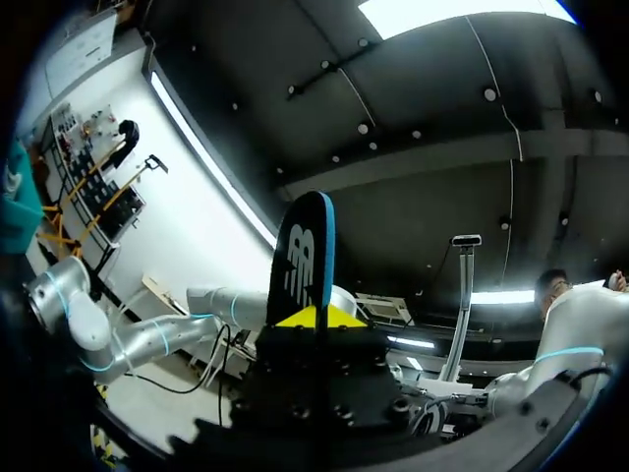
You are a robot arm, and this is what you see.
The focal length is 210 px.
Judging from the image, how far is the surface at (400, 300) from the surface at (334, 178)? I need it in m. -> approximately 2.177 m
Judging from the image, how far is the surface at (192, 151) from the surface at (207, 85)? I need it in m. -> approximately 1.193 m
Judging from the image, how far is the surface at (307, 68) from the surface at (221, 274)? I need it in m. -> approximately 3.011 m
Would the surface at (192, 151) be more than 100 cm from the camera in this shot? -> yes
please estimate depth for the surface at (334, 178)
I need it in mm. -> approximately 2408 mm
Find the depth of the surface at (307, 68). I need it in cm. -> approximately 178.6 cm
